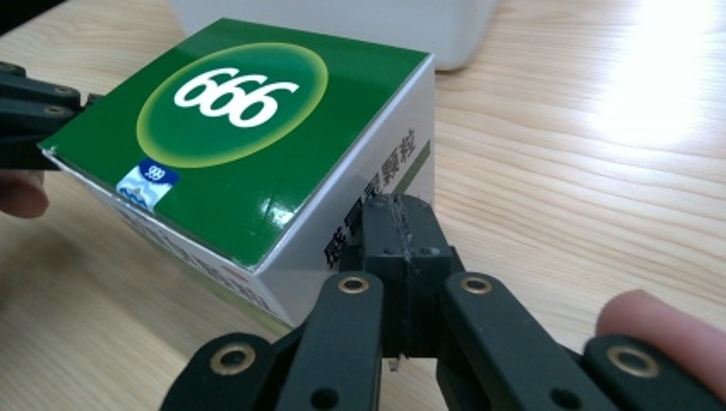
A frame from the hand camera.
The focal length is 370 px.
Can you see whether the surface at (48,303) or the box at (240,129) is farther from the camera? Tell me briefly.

The surface at (48,303), it's more distant.

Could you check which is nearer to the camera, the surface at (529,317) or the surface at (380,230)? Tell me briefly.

the surface at (529,317)

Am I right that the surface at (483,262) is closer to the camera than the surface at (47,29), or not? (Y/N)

Y.

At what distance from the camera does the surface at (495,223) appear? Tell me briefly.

15.1 centimeters.

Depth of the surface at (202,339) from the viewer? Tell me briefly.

Its depth is about 14.1 centimeters.

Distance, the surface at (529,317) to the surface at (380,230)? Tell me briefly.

approx 3.4 centimeters

